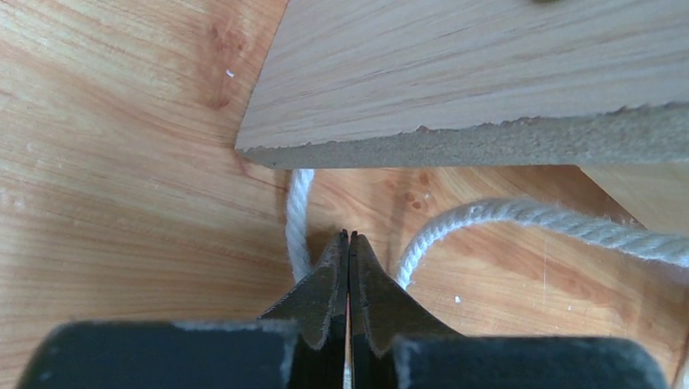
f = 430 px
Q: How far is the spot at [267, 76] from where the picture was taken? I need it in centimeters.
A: Roughly 12.8 centimeters
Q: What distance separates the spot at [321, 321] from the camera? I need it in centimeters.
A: Roughly 7.7 centimeters
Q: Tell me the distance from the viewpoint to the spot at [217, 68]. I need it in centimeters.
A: Roughly 12.7 centimeters
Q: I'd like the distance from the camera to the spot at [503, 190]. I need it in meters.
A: Roughly 0.210 meters
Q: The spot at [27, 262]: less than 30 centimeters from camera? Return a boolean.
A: True
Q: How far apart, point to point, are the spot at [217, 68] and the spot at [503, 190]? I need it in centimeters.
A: Roughly 14.6 centimeters
